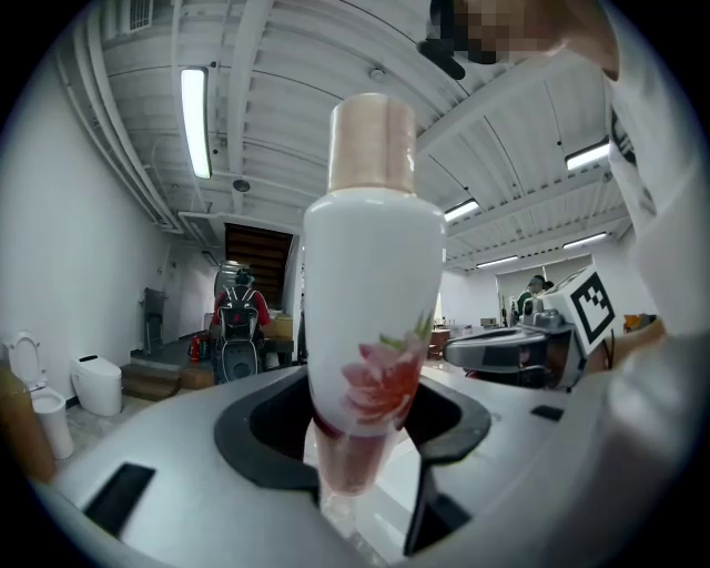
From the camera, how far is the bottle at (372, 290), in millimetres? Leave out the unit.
52
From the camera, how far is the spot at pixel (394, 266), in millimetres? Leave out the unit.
51
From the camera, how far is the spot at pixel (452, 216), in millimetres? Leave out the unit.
2250
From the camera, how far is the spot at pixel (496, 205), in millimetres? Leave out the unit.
2268
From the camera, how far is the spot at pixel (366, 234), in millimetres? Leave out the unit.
49
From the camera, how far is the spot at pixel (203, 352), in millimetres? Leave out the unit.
2330
